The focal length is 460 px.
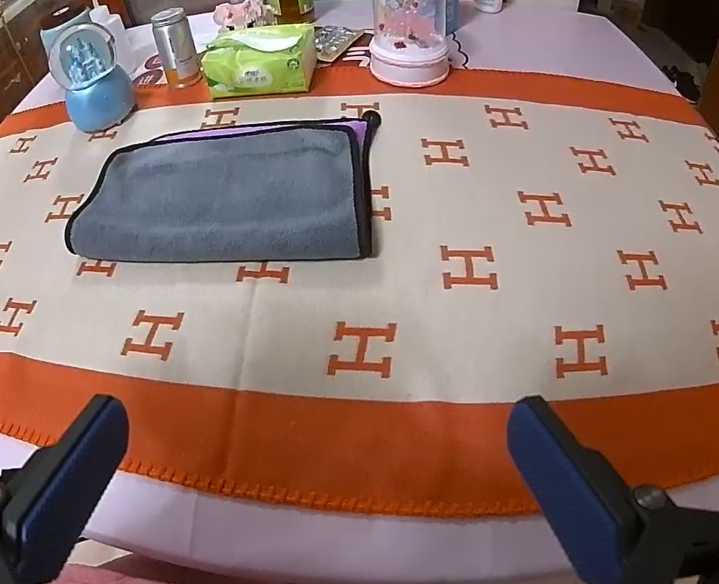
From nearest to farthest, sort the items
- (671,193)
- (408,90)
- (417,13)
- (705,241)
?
(705,241), (671,193), (417,13), (408,90)

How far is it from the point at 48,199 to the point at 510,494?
57.3cm

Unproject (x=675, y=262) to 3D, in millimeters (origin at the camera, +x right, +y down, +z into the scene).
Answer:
(315, -24, 369)

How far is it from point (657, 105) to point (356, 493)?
0.65m

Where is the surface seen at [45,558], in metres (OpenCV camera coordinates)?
(-0.056, 0.051, 0.058)

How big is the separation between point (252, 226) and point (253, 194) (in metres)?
0.05

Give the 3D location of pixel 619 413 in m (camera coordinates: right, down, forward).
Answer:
(0.200, 0.095, 0.296)

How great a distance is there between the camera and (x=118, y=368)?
33.0 centimetres

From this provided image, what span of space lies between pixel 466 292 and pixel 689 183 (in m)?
0.35

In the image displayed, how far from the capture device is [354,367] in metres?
0.33

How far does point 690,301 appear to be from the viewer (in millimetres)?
344

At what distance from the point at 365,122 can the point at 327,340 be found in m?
0.26

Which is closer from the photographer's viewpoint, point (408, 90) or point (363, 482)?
point (363, 482)

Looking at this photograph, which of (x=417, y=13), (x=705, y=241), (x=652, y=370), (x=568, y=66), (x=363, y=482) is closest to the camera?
(x=363, y=482)

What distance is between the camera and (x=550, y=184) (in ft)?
1.41

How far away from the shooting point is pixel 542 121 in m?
0.49

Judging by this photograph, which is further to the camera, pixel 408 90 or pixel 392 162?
pixel 408 90

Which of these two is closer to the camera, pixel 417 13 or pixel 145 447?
pixel 145 447

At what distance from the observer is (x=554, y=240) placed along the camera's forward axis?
0.39 metres

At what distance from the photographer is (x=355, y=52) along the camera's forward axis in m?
0.59

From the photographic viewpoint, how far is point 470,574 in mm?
246

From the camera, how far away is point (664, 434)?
28.2cm

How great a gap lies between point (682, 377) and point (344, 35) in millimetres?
634
